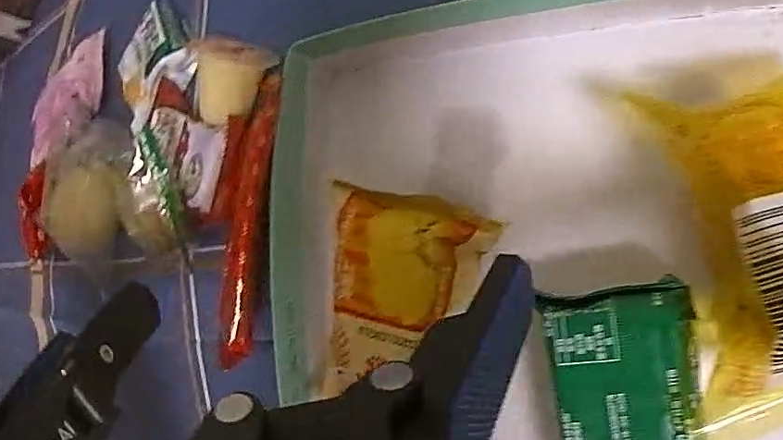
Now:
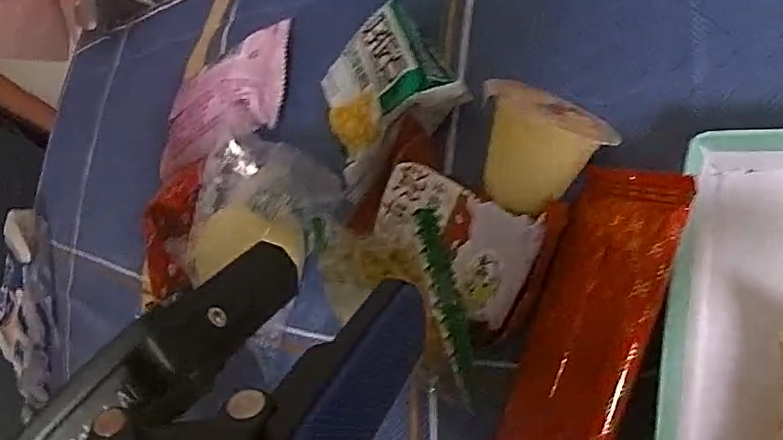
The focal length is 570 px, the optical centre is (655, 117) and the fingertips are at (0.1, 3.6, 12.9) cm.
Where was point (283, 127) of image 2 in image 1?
[104, 108]
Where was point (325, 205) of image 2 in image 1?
[122, 153]
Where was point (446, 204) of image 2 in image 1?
[178, 130]
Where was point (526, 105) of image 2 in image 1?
[214, 51]
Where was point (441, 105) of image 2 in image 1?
[184, 63]
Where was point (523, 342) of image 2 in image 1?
[231, 225]
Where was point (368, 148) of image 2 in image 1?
[141, 104]
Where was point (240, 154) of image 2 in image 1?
[74, 133]
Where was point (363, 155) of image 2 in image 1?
[139, 111]
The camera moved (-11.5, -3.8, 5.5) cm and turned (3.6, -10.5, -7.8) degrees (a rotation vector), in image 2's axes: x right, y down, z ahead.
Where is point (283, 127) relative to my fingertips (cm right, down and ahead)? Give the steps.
Same point in image 1: (104, 108)
Lens distortion: too large to triangulate
Estimated depth: about 24.7 cm
Right of the camera: about -19.0 cm
Down from the camera: about 0.5 cm
Offset = (right, down, depth) - fingertips = (-19.0, 0.5, 24.7) - (0.1, 3.6, 12.9) = (-19.1, -3.1, 11.8) cm
Between the fingers? no
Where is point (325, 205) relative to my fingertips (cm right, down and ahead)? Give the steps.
Same point in image 1: (122, 153)
Lens distortion: too large to triangulate
Estimated depth: about 20.4 cm
Right of the camera: about -13.5 cm
Down from the camera: about 3.6 cm
Offset = (right, down, depth) - fingertips = (-13.5, 3.6, 20.4) - (0.1, 3.6, 12.9) = (-13.6, 0.0, 7.5) cm
Between the fingers? no
